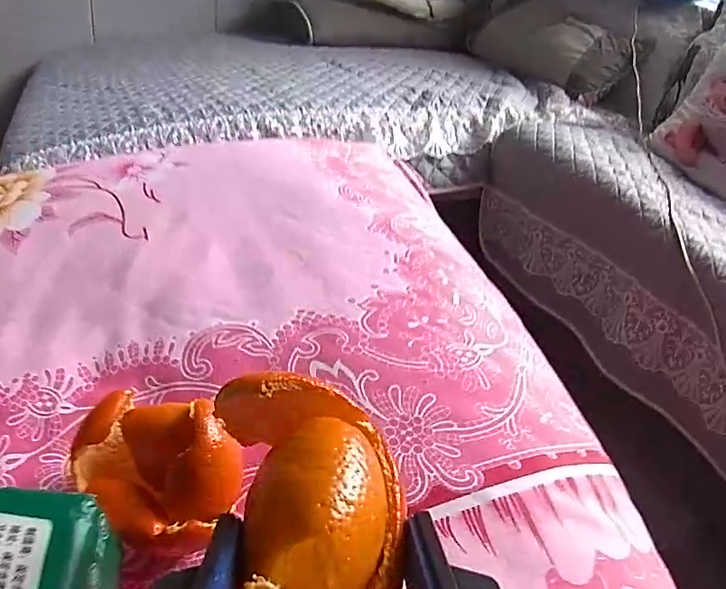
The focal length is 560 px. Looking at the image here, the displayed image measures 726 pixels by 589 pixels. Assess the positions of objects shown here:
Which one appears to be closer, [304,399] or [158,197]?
[304,399]

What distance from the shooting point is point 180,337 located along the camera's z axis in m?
0.27

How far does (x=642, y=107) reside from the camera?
1296 mm

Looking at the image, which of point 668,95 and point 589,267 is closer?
point 589,267

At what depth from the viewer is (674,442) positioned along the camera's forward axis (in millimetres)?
899

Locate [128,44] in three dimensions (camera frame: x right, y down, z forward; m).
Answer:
(-0.676, -0.779, 1.446)

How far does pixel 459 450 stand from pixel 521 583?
0.06m

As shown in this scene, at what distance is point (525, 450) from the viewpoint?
23.0 cm

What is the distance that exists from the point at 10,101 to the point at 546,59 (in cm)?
160.1

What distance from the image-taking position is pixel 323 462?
11.0 cm

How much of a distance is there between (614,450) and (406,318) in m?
0.83

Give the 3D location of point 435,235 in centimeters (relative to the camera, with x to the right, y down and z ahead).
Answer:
(4.9, -4.0, 37.4)

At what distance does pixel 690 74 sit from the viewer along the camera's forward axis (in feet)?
3.92

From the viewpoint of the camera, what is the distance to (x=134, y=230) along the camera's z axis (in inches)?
13.67

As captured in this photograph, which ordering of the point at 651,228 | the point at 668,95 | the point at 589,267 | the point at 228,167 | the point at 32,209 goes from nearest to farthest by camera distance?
1. the point at 32,209
2. the point at 228,167
3. the point at 651,228
4. the point at 589,267
5. the point at 668,95

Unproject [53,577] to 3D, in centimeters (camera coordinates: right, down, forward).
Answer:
(-8.5, 7.5, 11.9)

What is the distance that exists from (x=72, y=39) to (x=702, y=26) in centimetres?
183.4

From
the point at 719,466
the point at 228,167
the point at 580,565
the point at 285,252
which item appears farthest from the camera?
the point at 719,466

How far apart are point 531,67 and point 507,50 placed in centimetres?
12.5

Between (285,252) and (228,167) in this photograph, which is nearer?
(285,252)

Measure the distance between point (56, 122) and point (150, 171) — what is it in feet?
2.07

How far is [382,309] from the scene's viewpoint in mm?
294

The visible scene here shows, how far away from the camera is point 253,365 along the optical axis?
256mm
